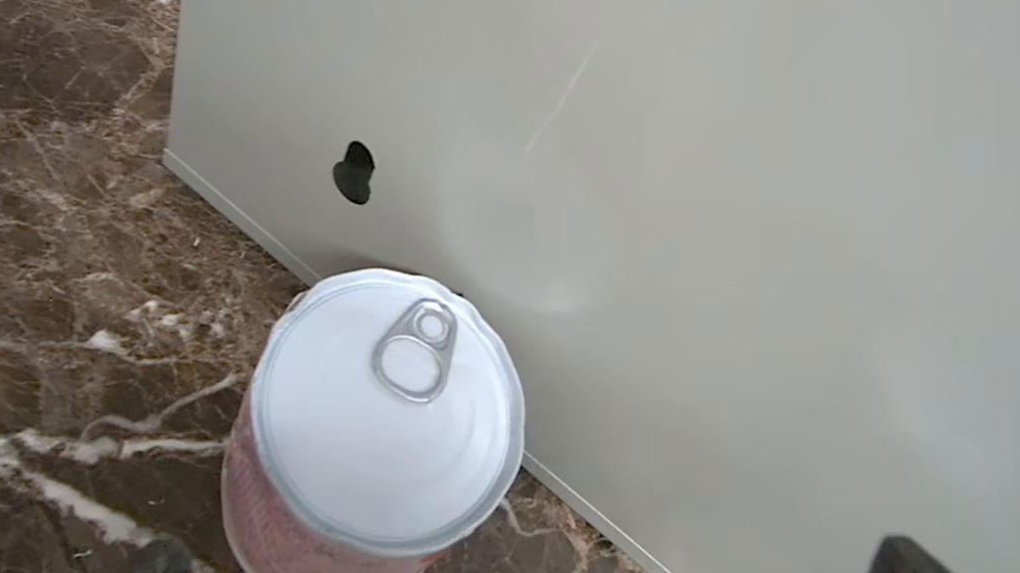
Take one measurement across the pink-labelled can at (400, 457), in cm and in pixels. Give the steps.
Physical size ≈ 6.9 cm
Opposite edges: (247, 397), (502, 497)
Apparent size = √((502 - 247)² + (497 - 397)²) = 274 px
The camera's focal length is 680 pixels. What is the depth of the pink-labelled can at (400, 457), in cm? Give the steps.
Distance = focal length · physical size / apparent size = 680 · 6.9 / 274 = 17.1 cm
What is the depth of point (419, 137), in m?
0.191
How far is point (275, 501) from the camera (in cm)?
16.0
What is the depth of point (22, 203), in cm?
22.8
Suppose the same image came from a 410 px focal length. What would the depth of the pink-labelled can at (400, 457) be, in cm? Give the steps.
Distance = focal length · physical size / apparent size = 410 · 6.9 / 274 = 10.3 cm
